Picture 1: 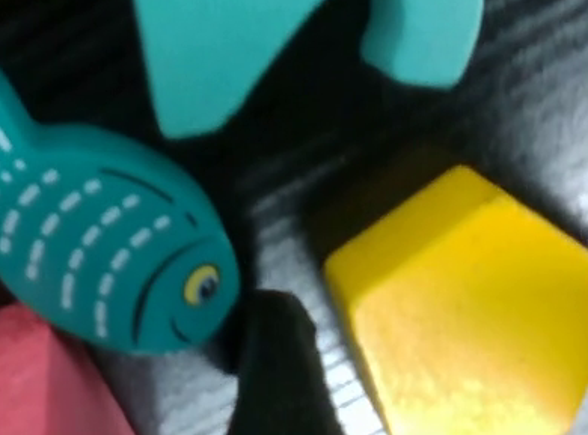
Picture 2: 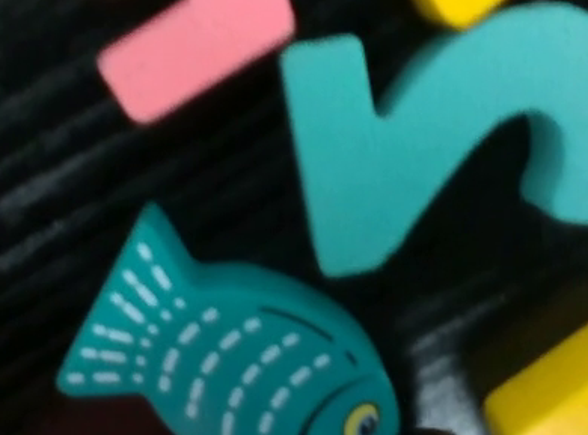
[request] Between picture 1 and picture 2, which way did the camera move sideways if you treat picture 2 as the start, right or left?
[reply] Right
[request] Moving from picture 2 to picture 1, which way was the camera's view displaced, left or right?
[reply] Right
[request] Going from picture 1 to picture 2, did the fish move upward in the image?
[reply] No
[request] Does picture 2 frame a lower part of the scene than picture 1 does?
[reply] No
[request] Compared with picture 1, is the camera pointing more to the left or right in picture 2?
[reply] Left
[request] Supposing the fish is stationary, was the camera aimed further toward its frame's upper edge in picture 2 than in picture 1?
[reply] Yes
